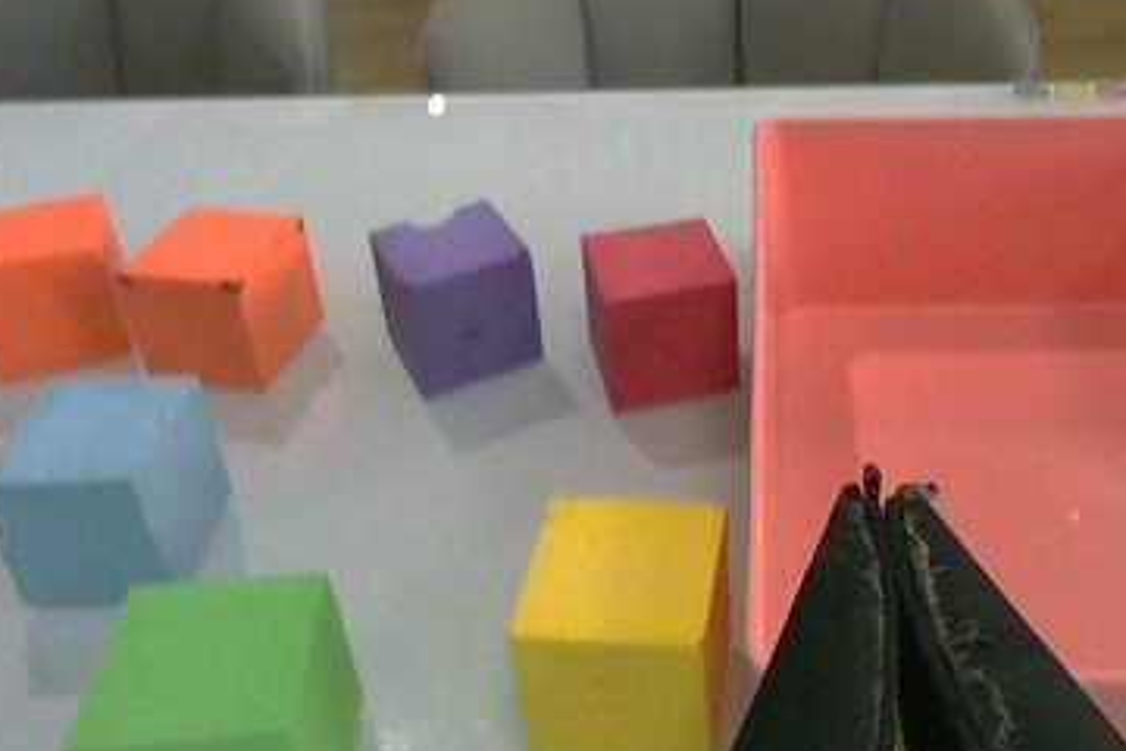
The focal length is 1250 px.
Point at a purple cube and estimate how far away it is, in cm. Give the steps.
Pixel: (461, 311)
Endpoints: (441, 225), (481, 377)
Apparent span = √((481 - 441)² + (377 - 225)²) = 157 px
True span ≈ 7.2 cm
Distance from the camera = focal length × true span / apparent span = 1250 × 7.2 / 157 = 57.3 cm
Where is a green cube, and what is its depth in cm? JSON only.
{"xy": [217, 721], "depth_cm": 34.7}
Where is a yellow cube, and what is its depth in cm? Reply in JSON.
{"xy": [620, 618], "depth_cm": 37.6}
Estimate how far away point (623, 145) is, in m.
0.79
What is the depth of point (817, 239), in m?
0.61
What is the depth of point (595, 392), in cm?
57.7
